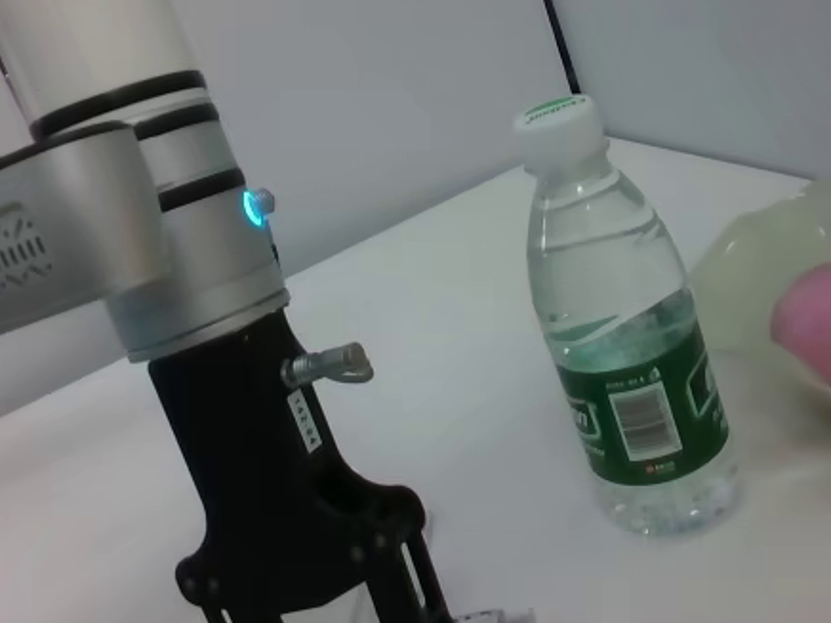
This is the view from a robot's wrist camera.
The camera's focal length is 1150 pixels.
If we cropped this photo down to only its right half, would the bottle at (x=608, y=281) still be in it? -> yes
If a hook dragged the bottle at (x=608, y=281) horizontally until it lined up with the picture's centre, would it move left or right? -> left
